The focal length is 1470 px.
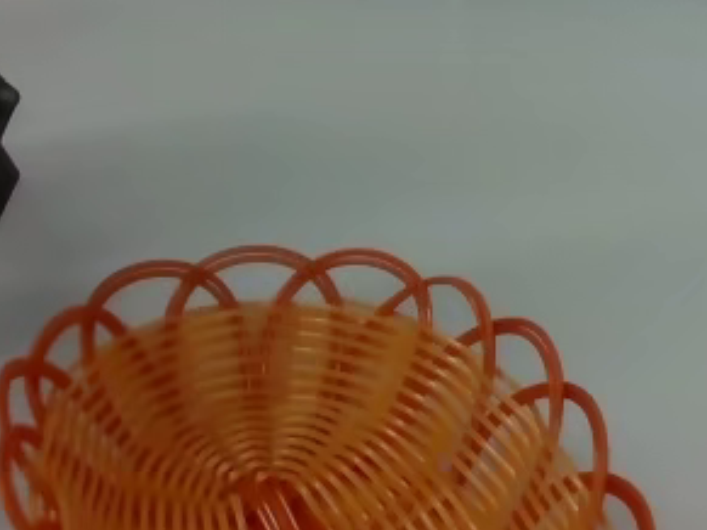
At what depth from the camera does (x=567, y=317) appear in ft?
1.475

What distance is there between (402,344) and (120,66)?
1.076 ft

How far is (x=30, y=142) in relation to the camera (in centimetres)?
58.0

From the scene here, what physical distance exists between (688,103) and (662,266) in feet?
0.526

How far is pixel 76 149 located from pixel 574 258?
0.674 feet

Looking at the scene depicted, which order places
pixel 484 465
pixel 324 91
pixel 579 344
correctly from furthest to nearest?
1. pixel 324 91
2. pixel 579 344
3. pixel 484 465

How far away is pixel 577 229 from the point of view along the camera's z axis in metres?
0.505

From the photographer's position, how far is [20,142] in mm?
579

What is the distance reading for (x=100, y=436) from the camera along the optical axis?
14.09 inches

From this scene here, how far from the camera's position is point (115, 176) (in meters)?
0.549

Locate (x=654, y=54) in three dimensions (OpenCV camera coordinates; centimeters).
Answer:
(14.0, -9.8, 67.6)

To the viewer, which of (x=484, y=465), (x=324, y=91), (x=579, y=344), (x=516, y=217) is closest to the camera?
(x=484, y=465)

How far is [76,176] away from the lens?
549mm

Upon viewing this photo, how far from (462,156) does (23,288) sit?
180mm

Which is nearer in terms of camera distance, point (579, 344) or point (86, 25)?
point (579, 344)

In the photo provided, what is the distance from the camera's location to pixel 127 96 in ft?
2.061

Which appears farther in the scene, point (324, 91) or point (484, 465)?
point (324, 91)

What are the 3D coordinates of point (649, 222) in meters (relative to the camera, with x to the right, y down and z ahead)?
(0.104, -0.015, 0.509)

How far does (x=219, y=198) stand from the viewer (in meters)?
0.530

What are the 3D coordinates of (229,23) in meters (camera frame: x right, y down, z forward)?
(-0.061, -0.119, 0.723)

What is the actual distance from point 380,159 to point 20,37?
22.4 cm

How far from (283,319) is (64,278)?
0.377 feet

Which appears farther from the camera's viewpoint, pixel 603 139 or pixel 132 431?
pixel 603 139
